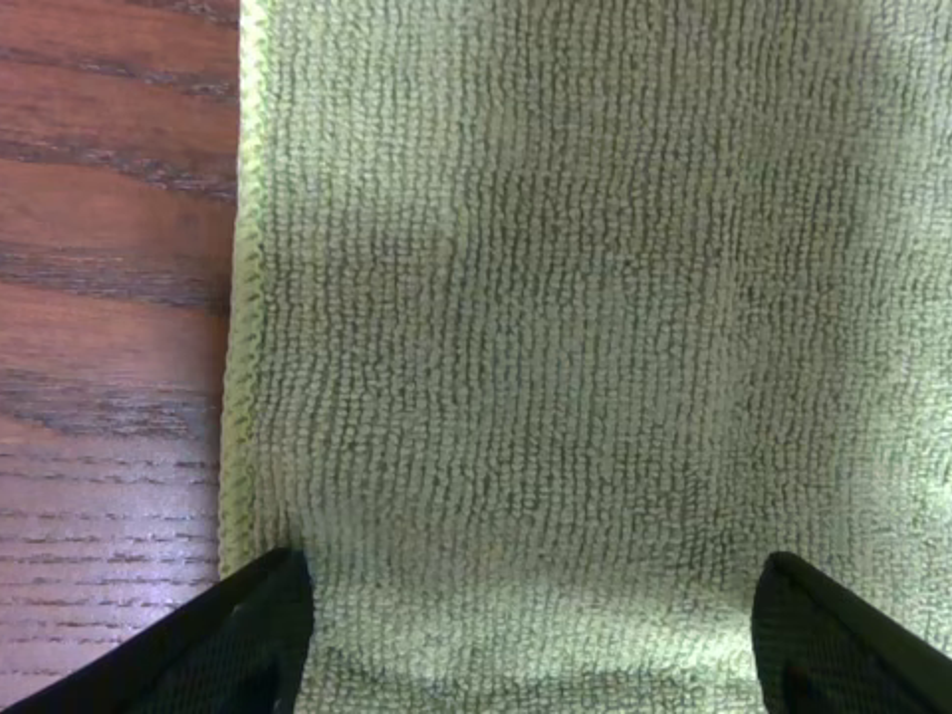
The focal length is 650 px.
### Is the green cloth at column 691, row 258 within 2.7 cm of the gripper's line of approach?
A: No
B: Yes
A

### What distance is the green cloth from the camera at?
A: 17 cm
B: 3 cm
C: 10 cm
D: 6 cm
C

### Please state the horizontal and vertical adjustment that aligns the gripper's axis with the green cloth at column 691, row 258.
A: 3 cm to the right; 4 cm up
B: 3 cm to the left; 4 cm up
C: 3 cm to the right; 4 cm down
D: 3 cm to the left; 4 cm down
A

